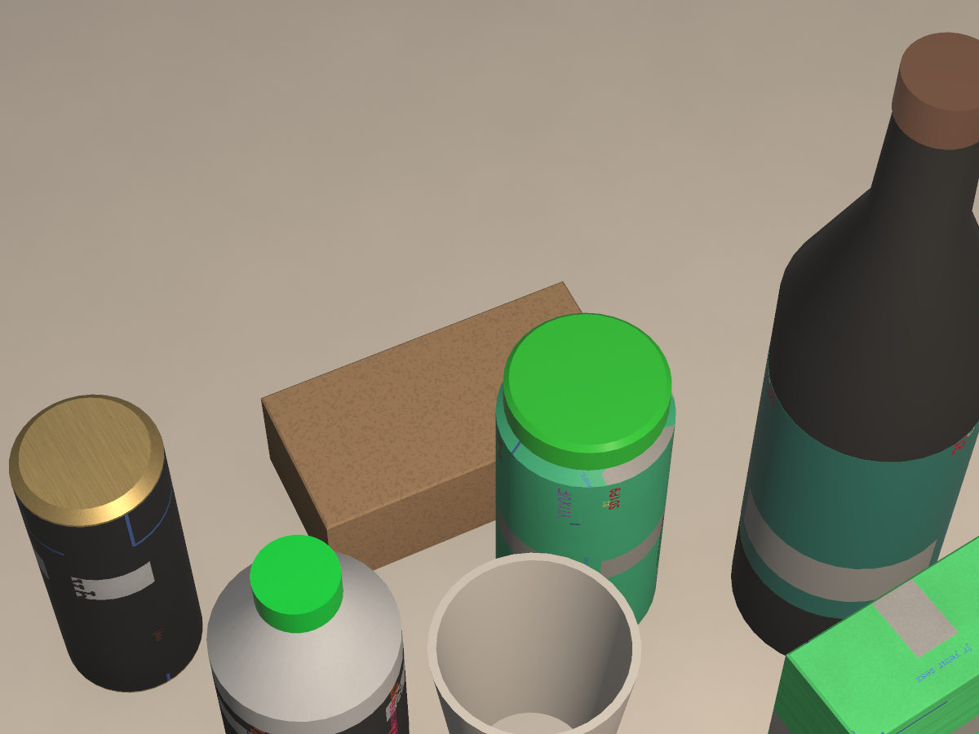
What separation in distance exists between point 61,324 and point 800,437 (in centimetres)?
35.5

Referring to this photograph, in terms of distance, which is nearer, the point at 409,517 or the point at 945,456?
the point at 945,456

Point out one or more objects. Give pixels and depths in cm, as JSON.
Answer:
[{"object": "box", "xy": [403, 435], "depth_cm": 89.0}]

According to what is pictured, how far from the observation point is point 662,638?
89.2cm

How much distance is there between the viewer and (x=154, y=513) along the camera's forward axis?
0.789 metres

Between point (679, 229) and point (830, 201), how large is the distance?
69 millimetres

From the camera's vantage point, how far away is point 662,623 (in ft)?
2.939

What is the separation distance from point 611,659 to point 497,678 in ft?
0.184

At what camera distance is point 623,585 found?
84.9 cm

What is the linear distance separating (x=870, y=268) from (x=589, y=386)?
0.117m

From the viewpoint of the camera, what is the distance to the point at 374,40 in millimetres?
1068

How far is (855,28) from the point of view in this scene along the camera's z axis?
42.17 inches

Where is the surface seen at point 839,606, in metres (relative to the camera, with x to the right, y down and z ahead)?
(0.129, 0.088, 0.844)

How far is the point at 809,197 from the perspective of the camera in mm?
1015

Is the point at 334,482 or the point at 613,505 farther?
the point at 334,482

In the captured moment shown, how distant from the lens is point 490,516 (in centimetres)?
91.7

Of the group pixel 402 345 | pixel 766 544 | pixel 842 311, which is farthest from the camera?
pixel 402 345

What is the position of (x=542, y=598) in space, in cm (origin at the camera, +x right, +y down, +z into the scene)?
(1.9, 8.2, 81.2)
